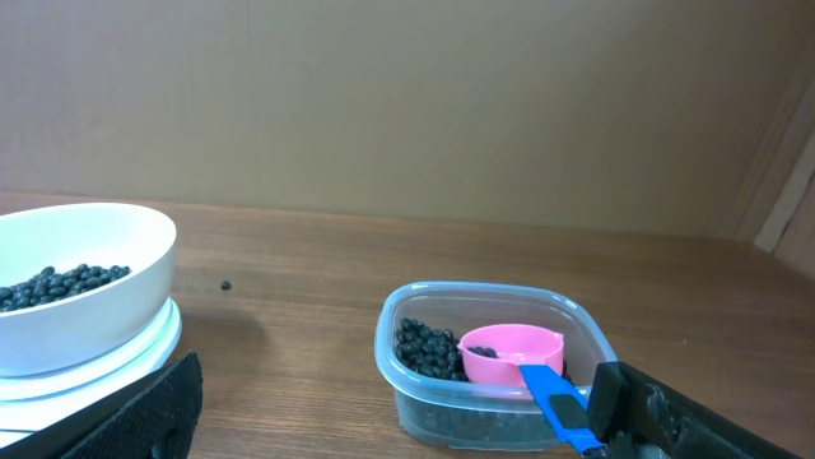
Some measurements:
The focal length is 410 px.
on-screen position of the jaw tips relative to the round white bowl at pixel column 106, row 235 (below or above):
below
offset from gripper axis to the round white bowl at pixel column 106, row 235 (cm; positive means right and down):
[-27.0, 8.8]
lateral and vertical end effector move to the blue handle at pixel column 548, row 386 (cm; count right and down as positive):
[8.1, 10.7]
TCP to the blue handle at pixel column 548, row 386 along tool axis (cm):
10.3
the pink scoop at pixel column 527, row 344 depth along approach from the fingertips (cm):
18.8
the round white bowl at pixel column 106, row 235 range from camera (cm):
36.9
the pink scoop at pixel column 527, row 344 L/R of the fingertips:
right
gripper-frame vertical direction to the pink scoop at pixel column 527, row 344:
down
